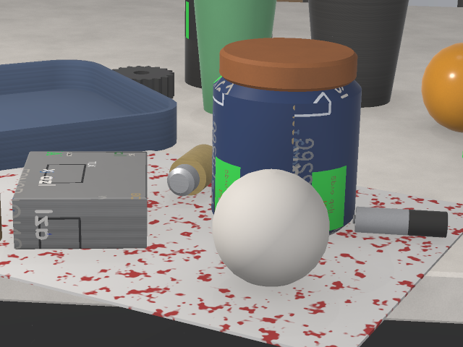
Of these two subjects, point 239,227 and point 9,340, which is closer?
point 239,227

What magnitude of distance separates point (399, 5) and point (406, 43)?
0.30m

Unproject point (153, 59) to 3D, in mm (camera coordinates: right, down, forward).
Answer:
(-75, -109, 1046)

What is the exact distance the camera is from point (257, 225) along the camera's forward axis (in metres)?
0.50

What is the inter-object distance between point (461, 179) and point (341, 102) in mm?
167

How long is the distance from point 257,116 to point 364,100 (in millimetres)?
329

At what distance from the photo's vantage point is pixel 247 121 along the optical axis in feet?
1.87

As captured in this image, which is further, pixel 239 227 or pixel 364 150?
pixel 364 150

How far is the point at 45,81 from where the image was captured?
2.960 feet

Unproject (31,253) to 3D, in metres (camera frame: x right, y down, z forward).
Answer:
(-0.104, 0.041, 0.567)

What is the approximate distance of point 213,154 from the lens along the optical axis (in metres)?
0.60

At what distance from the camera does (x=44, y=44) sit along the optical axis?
3.632 ft

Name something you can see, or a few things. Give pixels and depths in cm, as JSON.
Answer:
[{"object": "ball", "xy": [270, 228], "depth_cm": 50.0}, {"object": "box", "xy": [82, 201], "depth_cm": 56.6}]

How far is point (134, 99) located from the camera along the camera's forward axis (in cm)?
83.3

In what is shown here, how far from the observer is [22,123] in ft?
2.63

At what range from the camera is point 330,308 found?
510mm

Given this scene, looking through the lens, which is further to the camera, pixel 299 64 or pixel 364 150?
pixel 364 150

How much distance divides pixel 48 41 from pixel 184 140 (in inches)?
15.40
